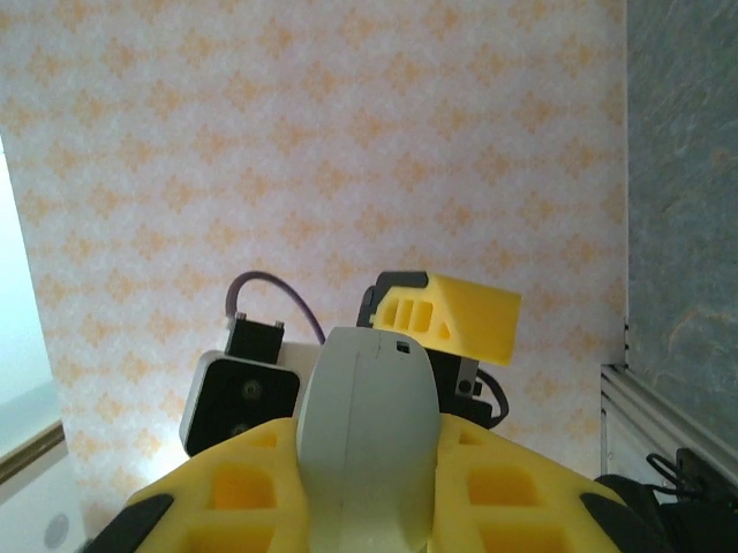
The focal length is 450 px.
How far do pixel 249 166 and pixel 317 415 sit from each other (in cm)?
67.2

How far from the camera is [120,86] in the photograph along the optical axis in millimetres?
690

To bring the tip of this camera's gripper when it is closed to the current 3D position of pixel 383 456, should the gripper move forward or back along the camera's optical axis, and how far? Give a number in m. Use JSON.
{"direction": "back", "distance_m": 0.019}

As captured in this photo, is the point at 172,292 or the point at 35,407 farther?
the point at 35,407

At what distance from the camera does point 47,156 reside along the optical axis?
0.71 meters

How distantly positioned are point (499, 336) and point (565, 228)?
1.891 feet

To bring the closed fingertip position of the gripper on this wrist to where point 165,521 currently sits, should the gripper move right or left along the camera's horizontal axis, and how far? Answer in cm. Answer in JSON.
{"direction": "left", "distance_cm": 2.7}

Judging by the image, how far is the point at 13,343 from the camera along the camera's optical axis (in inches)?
75.90

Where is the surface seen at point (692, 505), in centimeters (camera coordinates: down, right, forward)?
(21.1, 28.9, 40.6)

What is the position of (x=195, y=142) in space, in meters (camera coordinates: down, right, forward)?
(-0.203, -0.277, 0.696)

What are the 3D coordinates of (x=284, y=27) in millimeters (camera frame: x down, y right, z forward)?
(-363, -132, 661)

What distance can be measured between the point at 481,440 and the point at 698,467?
529 millimetres

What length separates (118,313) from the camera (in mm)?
750

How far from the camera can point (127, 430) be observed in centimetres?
78.5

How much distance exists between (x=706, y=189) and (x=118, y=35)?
80.0cm

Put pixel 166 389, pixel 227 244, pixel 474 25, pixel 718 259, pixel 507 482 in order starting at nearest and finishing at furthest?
pixel 507 482
pixel 718 259
pixel 474 25
pixel 227 244
pixel 166 389

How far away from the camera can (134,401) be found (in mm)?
775

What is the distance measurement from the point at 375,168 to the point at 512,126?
0.21m

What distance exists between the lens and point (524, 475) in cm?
6.8

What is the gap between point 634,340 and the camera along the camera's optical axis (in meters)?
0.59

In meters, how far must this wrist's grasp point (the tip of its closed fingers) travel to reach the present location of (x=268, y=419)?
0.11

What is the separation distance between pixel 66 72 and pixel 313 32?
0.39 m

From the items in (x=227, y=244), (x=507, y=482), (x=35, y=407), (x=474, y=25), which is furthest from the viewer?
(x=35, y=407)

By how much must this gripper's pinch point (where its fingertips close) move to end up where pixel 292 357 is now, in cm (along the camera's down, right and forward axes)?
(0.4, -3.8, 11.6)

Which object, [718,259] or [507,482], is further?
[718,259]

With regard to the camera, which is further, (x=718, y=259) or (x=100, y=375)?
(x=100, y=375)

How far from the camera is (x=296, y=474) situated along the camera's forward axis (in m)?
0.07
